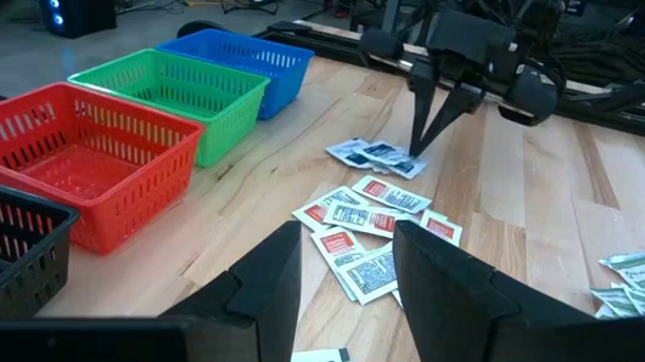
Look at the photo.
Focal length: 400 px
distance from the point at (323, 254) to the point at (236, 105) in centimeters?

~15.2 centimetres

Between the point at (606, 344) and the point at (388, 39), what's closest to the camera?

Pretty sure it's the point at (606, 344).

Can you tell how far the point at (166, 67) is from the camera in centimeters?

Somewhere near 42.5 centimetres.

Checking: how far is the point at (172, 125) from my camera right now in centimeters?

30.5 centimetres from the camera.

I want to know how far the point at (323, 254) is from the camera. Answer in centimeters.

It's about 28.2 centimetres away.

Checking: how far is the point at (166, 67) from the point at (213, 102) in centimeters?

Close to 6.7 centimetres.

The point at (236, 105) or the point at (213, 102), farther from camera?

The point at (213, 102) is more distant.

